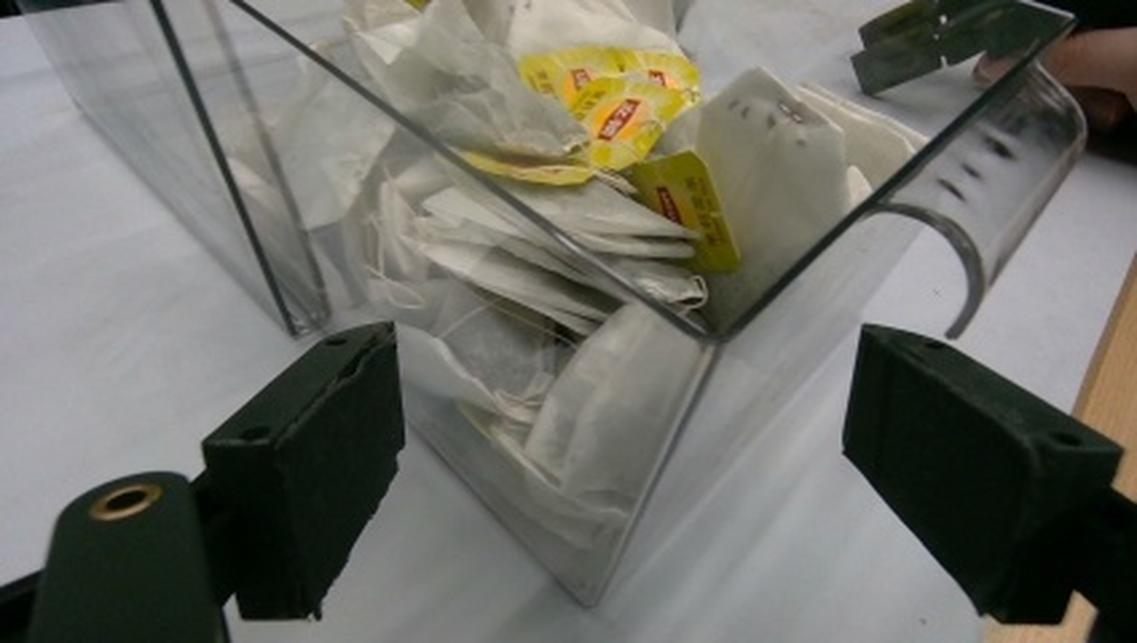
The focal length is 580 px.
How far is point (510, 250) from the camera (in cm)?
11.6
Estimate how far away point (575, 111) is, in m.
0.153
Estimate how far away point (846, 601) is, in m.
0.137
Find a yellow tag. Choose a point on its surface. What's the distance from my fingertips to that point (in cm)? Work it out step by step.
Where the fingertips would meet: pixel (618, 360), depth ≈ 11.4 cm
Yellow tag: pixel (674, 183), depth ≈ 12.2 cm
Ahead = object depth - fingertip depth = 12.2 - 11.4 = 0.8 cm
Right of the fingertips ≈ 1.2 cm
Down from the fingertips ≈ -3.6 cm
Distance = √(ahead² + right² + down²) = √(0.8² + 1.2² + (-3.6)²) = 3.9 cm
